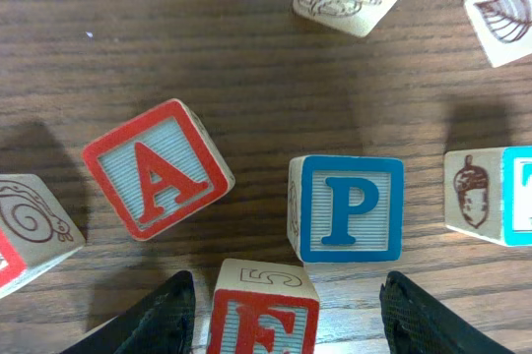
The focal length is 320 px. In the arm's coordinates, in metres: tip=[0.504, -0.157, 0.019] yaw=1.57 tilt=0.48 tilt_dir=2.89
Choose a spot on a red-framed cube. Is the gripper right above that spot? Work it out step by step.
Red-framed cube: at (265, 315)
Where the gripper would land: (282, 290)
Error right in the picture ≈ -0.006 m
Error up in the picture ≈ -0.005 m
Picture right, in the arm's axes = (cos(yaw), sin(yaw)) = (cos(1.57), sin(1.57)) = (0.001, 1.000)
Picture up, in the arm's axes = (-sin(yaw), cos(yaw)) = (-1.000, 0.001)
Move = error right × picture right + error up × picture up = -0.006 × (0.001, 1.000) + (-0.005) × (-1.000, 0.001) = (0.005, -0.006) m
New position = tip + move = (0.504, -0.157) + (0.005, -0.006) = (0.509, -0.163) m
Length of the move = √(0.005² + (-0.006)²) = 0.008 m
Lined up (within 0.02 m)? 0.008 < 0.02, so yes
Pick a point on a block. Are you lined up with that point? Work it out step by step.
Block: at (160, 170)
Where the gripper would land: (282, 290)
Error right in the picture ≈ -0.034 m
Error up in the picture ≈ 0.035 m
Picture right, in the arm's axes = (cos(yaw), sin(yaw)) = (cos(1.57), sin(1.57)) = (0.001, 1.000)
Picture up, in the arm's axes = (-sin(yaw), cos(yaw)) = (-1.000, 0.001)
Move = error right × picture right + error up × picture up = -0.034 × (0.001, 1.000) + 0.035 × (-1.000, 0.001) = (-0.035, -0.034) m
New position = tip + move = (0.504, -0.157) + (-0.035, -0.034) = (0.469, -0.191) m
Length of the move = √((-0.035)² + (-0.034)²) = 0.049 m
Lined up (within 0.02 m)? 0.049 ≥ 0.02, so no
